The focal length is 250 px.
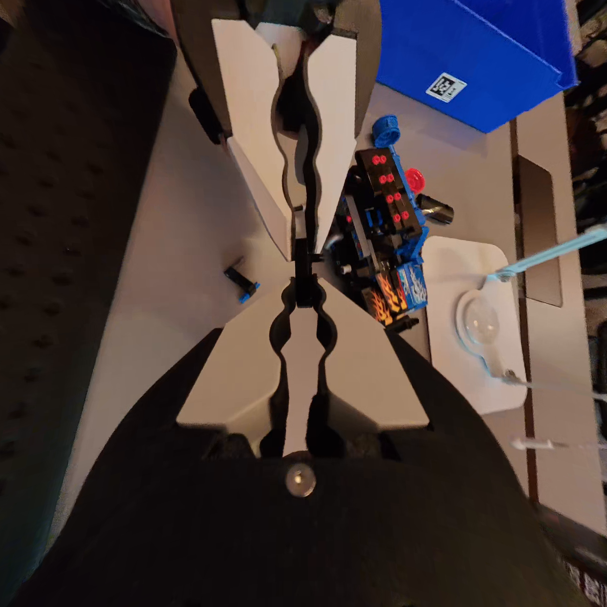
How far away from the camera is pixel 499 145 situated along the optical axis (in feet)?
1.40

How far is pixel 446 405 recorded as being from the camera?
0.07 metres

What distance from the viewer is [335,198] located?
13.8 centimetres

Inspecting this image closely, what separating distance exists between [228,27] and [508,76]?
39.8 cm

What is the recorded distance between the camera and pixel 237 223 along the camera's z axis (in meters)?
0.25

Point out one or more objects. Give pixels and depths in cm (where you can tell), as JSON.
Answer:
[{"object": "blue bin", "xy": [473, 56], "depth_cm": 29.7}, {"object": "partly built truck", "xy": [384, 236]}]

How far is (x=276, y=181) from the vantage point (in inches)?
4.90

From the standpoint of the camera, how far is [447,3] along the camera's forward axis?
24.8 centimetres

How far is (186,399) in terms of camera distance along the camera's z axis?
0.224 feet

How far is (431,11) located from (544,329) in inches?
17.31

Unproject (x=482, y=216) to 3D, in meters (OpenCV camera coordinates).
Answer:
(0.270, -0.131, 0.383)

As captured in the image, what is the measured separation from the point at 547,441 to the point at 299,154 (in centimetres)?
26.8

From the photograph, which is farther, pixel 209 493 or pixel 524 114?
pixel 524 114

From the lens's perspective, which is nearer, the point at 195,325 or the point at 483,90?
the point at 195,325

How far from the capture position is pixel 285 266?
0.26 metres

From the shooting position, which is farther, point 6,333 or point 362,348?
point 6,333

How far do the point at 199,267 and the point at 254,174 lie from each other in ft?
0.43

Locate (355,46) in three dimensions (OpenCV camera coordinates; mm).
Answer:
(24, -121, 120)
